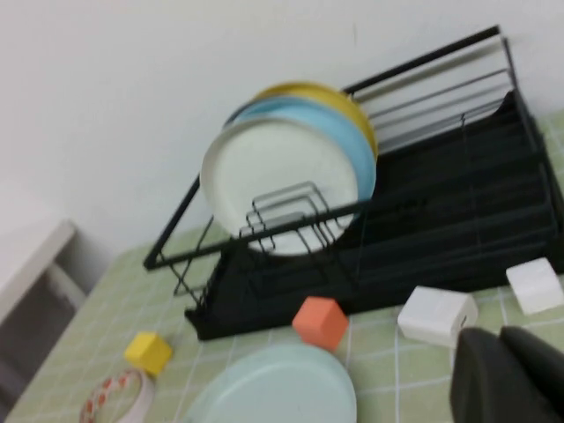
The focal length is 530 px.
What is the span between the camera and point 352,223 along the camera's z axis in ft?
2.100

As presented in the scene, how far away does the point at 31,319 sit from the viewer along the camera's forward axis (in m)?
1.088

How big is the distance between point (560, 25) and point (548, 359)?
651 millimetres

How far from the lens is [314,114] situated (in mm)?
578

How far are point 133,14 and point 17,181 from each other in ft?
1.386

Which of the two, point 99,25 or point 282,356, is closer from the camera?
point 282,356

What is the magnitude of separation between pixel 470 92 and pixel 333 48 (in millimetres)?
186

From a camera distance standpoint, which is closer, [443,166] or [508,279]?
[508,279]

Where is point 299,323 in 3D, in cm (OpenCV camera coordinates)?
(1.9, 10.1, 53.2)

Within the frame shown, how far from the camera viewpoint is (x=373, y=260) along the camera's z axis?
0.570 meters

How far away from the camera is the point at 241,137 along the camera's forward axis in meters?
0.607

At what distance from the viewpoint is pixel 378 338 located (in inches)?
20.33

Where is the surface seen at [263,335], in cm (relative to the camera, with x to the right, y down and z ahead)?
(-1.8, 12.6, 59.9)

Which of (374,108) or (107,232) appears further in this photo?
(107,232)

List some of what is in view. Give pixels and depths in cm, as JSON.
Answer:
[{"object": "white block", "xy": [436, 315], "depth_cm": 46.7}]

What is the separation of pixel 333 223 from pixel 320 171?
6.4 cm

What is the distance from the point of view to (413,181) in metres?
0.676

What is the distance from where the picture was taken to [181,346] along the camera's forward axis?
2.137 feet
